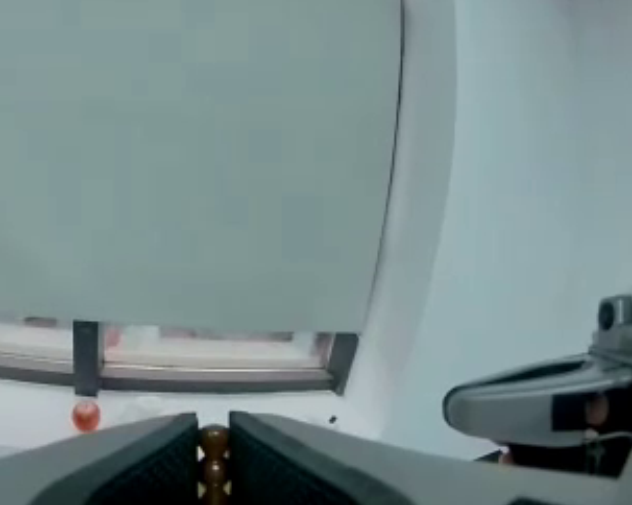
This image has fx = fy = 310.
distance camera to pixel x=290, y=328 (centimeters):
97
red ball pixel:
x=84, y=412
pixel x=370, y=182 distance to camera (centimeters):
103
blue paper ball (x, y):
Not found
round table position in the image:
No round table in view
